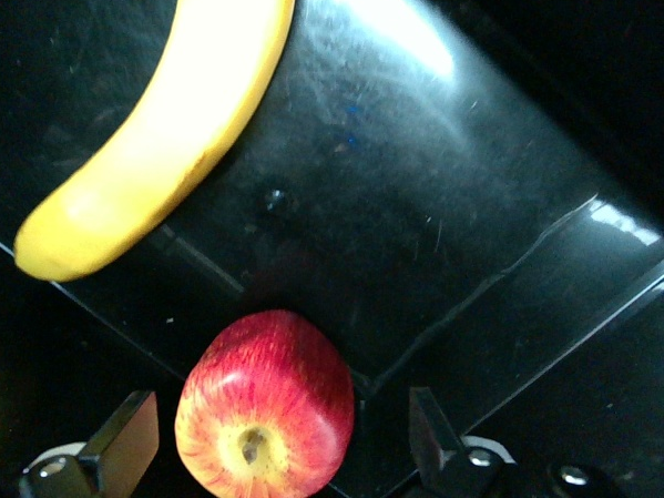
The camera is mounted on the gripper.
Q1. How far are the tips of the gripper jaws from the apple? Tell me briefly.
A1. 1.4 centimetres in a straight line.

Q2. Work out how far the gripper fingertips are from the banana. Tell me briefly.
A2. About 11.4 centimetres from the banana.

